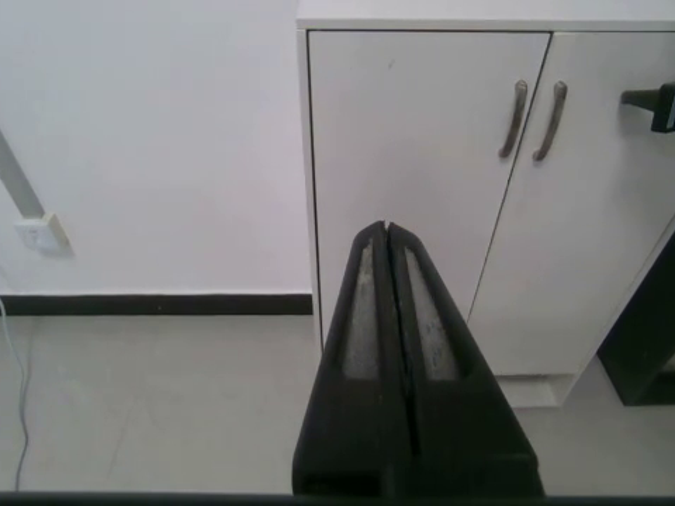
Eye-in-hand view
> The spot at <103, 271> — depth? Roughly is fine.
approximately 107 cm
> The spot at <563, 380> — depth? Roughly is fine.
approximately 94 cm
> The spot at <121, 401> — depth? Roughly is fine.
approximately 100 cm
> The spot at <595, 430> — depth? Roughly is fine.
approximately 95 cm
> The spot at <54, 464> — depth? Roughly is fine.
approximately 91 cm
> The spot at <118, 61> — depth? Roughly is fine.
approximately 75 cm
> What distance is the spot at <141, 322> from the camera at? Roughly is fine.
approximately 114 cm
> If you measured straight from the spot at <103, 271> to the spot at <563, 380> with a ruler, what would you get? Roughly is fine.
approximately 104 cm
